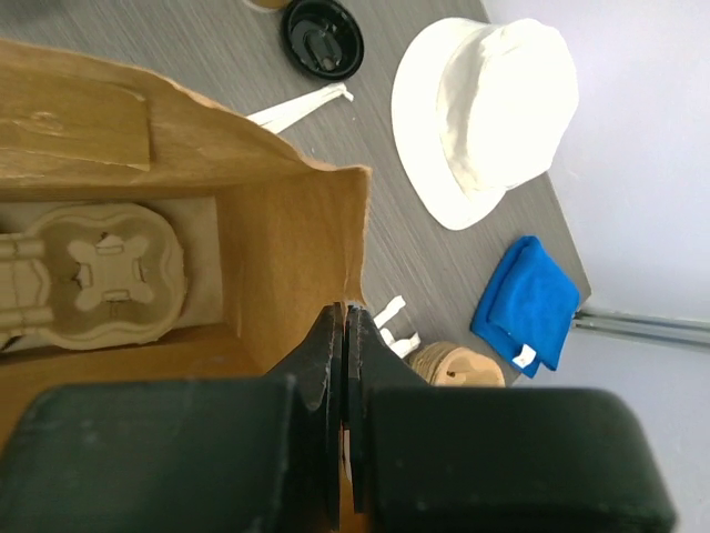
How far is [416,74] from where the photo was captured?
19.98 inches

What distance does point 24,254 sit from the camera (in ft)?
0.924

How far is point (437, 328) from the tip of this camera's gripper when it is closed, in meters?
0.416

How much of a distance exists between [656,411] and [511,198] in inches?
12.78

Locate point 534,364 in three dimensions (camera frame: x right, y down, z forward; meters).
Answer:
(0.253, 0.140, 0.616)

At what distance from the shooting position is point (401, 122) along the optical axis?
504mm

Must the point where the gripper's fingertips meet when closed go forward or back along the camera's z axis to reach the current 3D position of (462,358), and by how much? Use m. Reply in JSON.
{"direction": "forward", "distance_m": 0.316}

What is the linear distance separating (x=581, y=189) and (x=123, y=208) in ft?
1.941

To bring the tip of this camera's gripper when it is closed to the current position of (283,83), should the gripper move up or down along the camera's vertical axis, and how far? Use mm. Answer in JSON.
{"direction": "up", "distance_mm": 203}

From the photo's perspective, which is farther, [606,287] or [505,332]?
[606,287]

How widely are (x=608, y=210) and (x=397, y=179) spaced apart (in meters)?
0.328

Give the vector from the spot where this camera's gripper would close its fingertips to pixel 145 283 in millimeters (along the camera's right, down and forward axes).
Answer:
(-155, -5, 173)

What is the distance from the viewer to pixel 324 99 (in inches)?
18.13

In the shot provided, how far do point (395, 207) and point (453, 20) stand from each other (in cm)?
25.1

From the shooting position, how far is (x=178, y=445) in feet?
0.104

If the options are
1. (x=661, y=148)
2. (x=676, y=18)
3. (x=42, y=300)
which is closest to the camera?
(x=42, y=300)

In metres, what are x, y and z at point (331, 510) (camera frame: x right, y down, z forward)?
(-0.005, 0.046, 0.080)

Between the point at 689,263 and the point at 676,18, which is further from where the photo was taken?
the point at 689,263

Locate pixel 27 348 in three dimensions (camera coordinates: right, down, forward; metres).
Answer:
(-0.228, 0.057, 0.298)

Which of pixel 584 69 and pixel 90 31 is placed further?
pixel 584 69

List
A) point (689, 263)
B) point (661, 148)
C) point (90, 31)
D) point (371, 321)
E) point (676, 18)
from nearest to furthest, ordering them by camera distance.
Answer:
point (371, 321)
point (90, 31)
point (676, 18)
point (661, 148)
point (689, 263)

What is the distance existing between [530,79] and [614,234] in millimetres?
311

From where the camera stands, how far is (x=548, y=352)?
2.015 feet

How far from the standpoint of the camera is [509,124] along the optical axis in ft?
1.472

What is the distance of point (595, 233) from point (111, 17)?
0.657 meters

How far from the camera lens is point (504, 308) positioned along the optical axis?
22.08 inches

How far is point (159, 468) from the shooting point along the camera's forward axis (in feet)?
0.101
